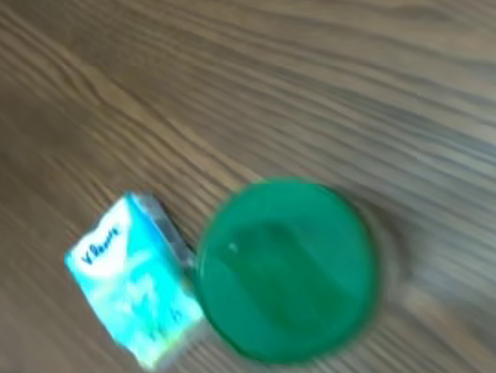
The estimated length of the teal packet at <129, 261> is 3.0 inches.
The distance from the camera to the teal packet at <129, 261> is 11.4 inches.
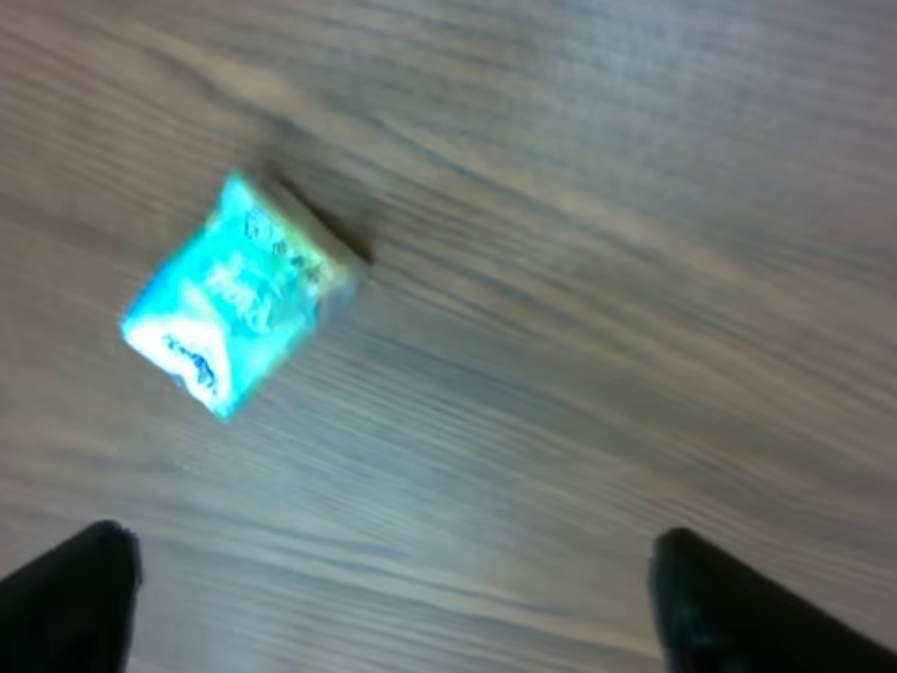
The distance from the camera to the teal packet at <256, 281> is 7.6 inches.
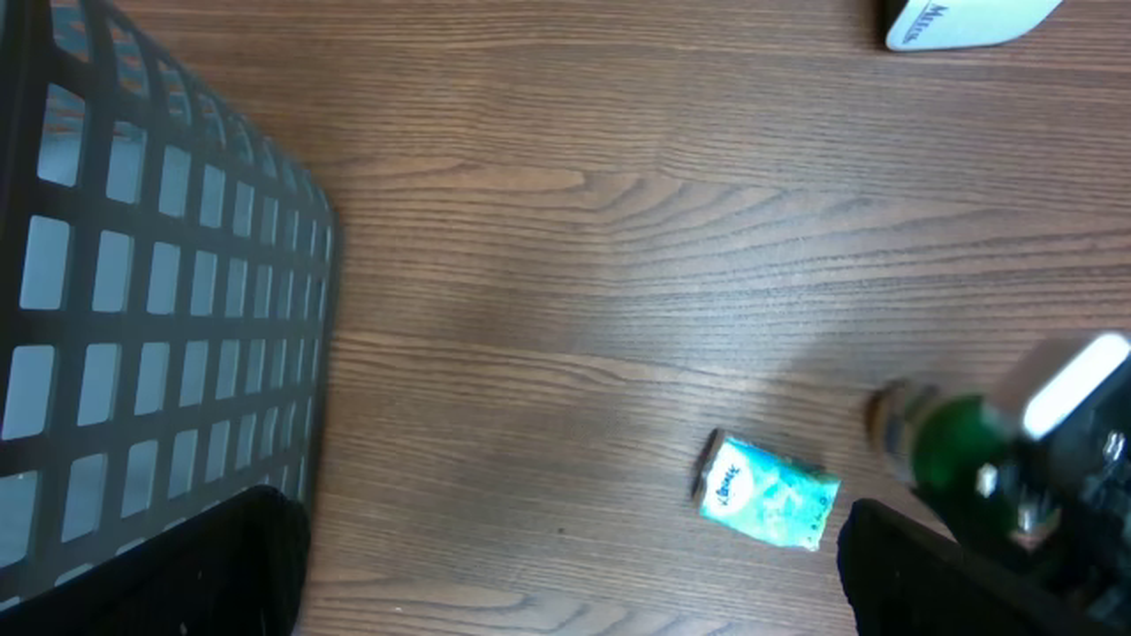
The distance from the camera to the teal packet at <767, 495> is 13.5 inches.
